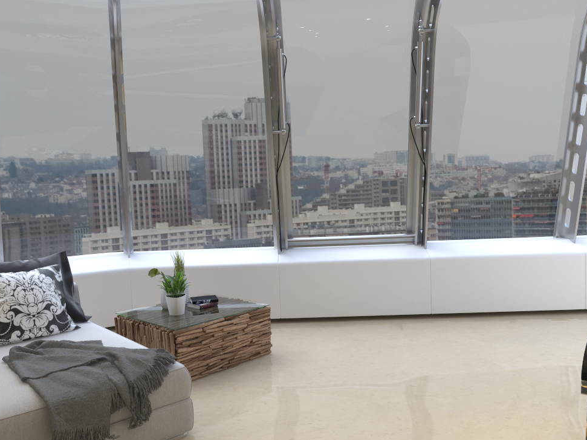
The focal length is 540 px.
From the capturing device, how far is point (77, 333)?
3717 mm

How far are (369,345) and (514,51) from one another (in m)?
3.16

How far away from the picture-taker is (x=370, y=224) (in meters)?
5.88

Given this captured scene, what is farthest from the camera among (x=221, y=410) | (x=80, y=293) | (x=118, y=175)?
(x=118, y=175)

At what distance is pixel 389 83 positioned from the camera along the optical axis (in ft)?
17.6

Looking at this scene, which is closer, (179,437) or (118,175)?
(179,437)

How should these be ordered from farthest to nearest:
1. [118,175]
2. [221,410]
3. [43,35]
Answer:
1. [118,175]
2. [43,35]
3. [221,410]

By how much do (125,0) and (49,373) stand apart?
11.4ft

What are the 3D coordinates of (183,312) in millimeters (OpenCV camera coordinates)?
(-890, 745, 4327)

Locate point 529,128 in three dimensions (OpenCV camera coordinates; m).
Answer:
(2.41, -0.93, 5.49)

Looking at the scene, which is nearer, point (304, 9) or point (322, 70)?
point (304, 9)

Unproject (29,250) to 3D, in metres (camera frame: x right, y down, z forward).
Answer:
(-2.72, 0.31, 5.51)

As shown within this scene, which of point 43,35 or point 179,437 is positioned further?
point 43,35

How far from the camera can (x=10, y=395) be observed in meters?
2.64

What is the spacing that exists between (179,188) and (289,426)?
3269mm

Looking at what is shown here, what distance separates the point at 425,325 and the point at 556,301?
1.38m

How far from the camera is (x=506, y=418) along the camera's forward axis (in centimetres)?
318

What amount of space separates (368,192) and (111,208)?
109 inches

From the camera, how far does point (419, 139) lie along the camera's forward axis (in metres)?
5.32

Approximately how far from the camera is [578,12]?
5.04 m

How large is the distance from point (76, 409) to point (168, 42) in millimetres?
3737

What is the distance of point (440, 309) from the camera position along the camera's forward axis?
5.46 metres

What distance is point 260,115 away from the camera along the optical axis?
216 inches
